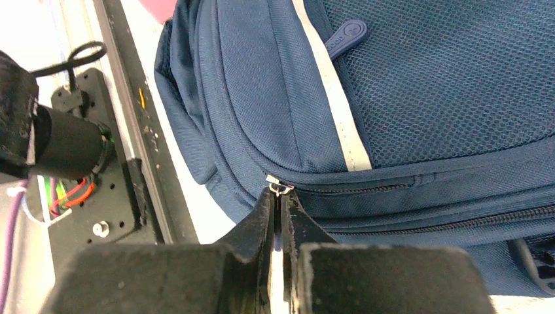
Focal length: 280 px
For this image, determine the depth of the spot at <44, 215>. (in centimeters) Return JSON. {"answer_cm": 30.5}
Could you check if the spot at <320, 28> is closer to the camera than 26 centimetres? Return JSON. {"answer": true}
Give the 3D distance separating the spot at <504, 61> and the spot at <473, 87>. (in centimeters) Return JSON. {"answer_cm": 1.6}
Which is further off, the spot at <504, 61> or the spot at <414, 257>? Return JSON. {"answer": "spot at <504, 61>"}
